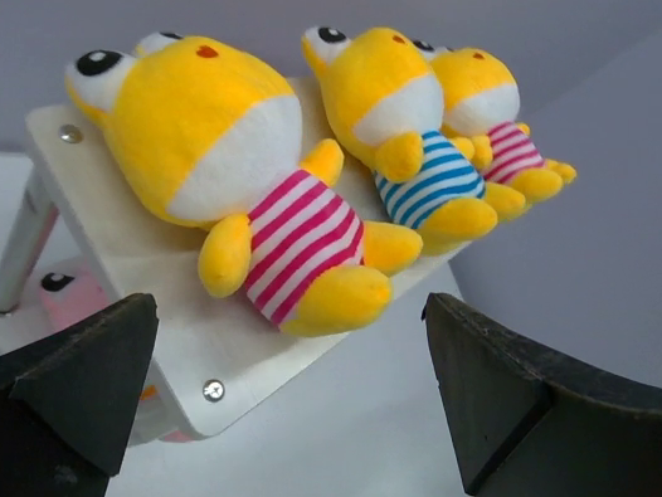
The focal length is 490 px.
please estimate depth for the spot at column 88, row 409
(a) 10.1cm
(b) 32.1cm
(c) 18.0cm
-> (a)
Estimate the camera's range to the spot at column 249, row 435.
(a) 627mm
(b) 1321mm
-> (a)
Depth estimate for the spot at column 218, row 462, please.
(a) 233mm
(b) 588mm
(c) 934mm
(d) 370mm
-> (b)
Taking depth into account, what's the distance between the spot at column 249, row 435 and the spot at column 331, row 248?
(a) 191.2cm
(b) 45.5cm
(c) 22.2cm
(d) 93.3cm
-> (b)
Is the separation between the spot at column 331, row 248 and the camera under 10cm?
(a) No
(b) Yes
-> (a)
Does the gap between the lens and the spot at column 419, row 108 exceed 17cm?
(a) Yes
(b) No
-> (a)
